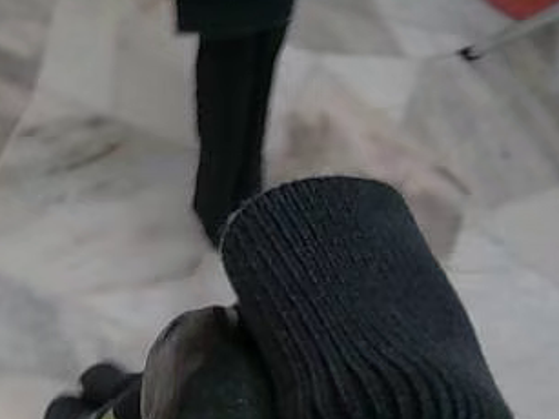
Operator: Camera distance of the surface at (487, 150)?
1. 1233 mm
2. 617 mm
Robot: 1.
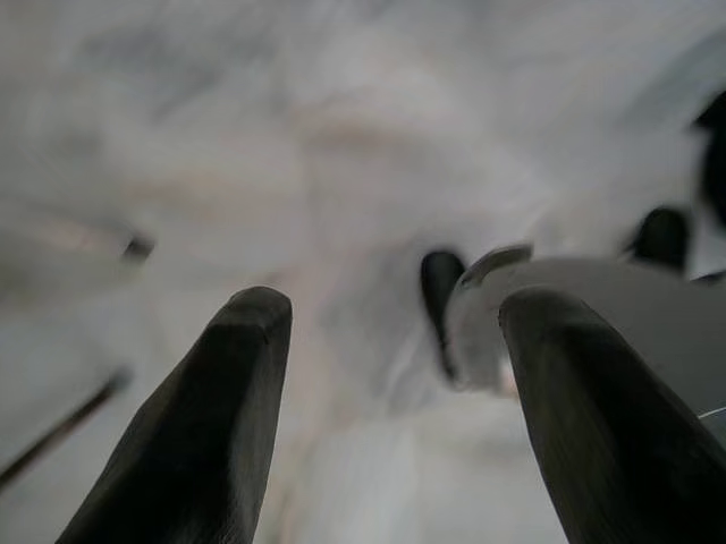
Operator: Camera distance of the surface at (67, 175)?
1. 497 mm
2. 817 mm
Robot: 2.
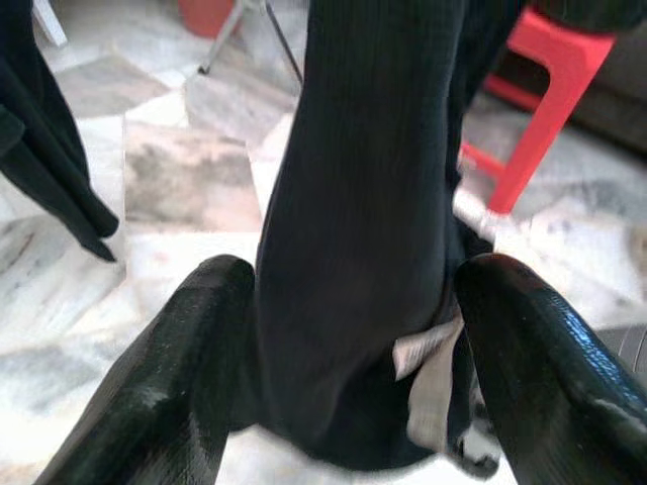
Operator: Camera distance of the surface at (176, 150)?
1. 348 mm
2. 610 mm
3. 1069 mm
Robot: 3.
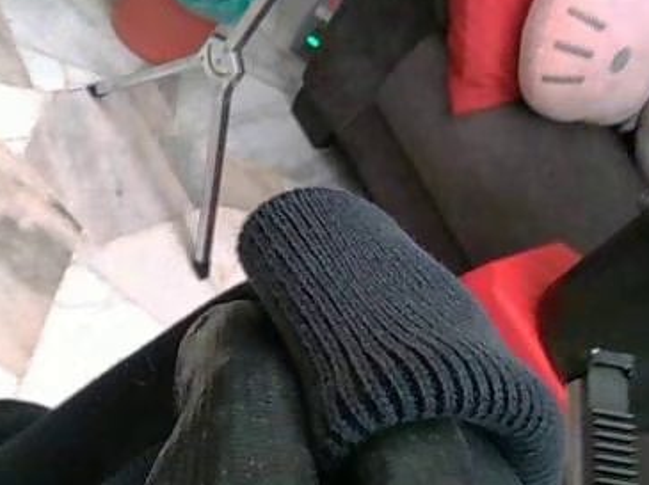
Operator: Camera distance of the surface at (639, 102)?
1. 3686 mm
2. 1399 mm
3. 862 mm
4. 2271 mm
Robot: 2.
